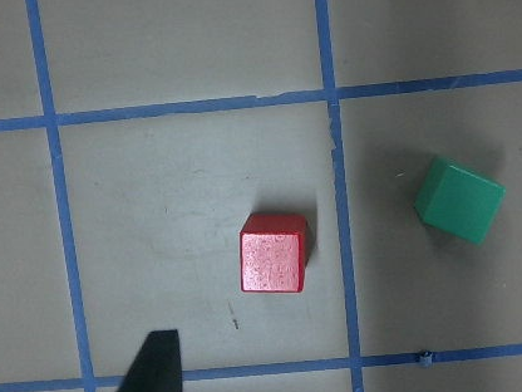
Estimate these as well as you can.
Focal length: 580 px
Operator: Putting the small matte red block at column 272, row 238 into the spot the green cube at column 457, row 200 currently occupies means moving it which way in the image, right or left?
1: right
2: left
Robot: 1
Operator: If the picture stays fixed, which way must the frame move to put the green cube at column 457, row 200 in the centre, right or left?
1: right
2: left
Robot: 1
